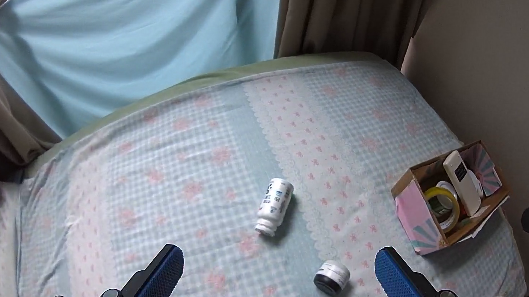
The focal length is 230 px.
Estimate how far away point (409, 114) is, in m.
0.60
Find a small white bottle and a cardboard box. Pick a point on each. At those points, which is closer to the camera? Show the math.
Small white bottle: at (272, 207), depth ~ 41.5 cm
Cardboard box: at (427, 237), depth ~ 37.5 cm
Depths: 37.5 < 41.5
Closer: cardboard box
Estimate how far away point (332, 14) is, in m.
0.64
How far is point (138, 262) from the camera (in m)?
0.39
